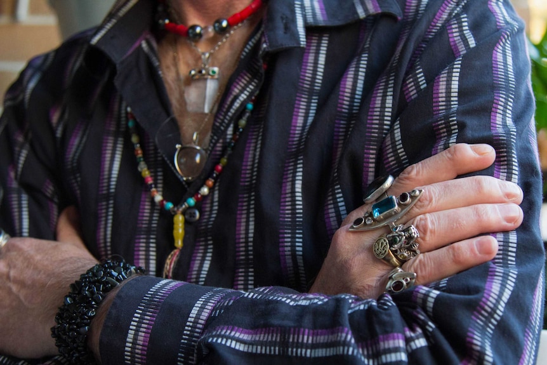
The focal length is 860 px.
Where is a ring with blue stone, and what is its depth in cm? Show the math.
Location: (385, 207)
Edges: (349, 229), (421, 189)
Span in the image = sqrt((421 - 349)^2 + (229 - 189)^2) = 82 px
Actual span ≈ 4.6 cm
Depth = focal length * actual span / span in the image = 860 * 4.6 / 82 = 48.2 cm
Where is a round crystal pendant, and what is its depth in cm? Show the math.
Location: (190, 160)
Edges: (187, 180), (195, 133)
Span in the image = sqrt((195 - 187)^2 + (180 - 133)^2) = 48 px
Actual span ≈ 3.3 cm
Depth = focal length * actual span / span in the image = 860 * 3.3 / 48 = 59.1 cm
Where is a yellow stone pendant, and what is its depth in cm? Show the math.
Location: (178, 230)
Edges: (178, 212), (178, 247)
Span in the image = 247 - 212 = 35 px
Actual span ≈ 2.4 cm
Depth = focal length * actual span / span in the image = 860 * 2.4 / 35 = 59.0 cm
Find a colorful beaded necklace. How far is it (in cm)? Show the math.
Location: (191, 200)
Edges: (164, 276), (256, 95)
Span in the image = sqrt((256 - 164)^2 + (276 - 95)^2) = 203 px
Actual span ≈ 13.8 cm
Depth = focal length * actual span / span in the image = 860 * 13.8 / 203 = 58.5 cm
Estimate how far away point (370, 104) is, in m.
0.53
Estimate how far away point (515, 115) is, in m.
0.49
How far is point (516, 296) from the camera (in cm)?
44.6
